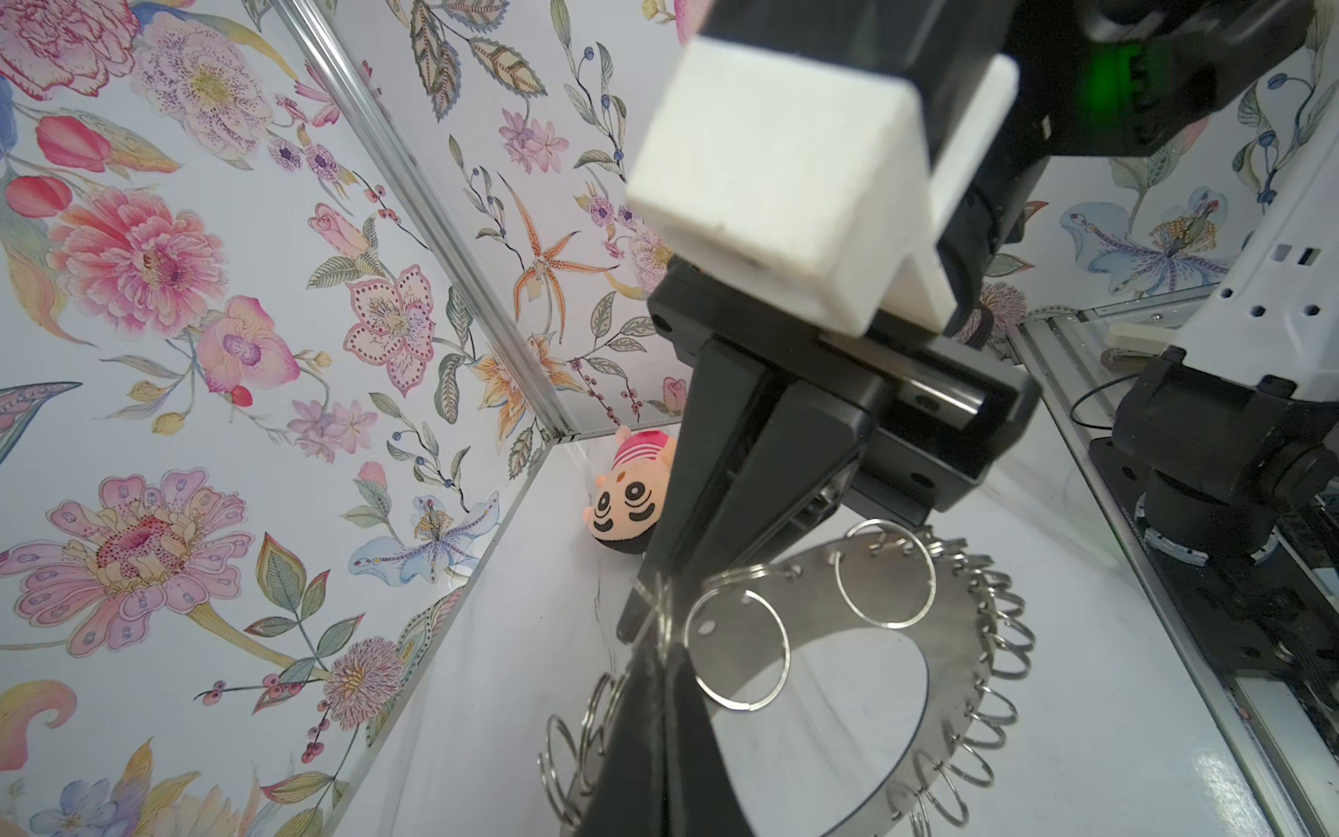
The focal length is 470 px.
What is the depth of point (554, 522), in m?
0.692
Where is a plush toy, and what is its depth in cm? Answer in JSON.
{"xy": [621, 518], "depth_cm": 52.4}
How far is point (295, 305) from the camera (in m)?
0.563
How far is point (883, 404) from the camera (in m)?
0.114
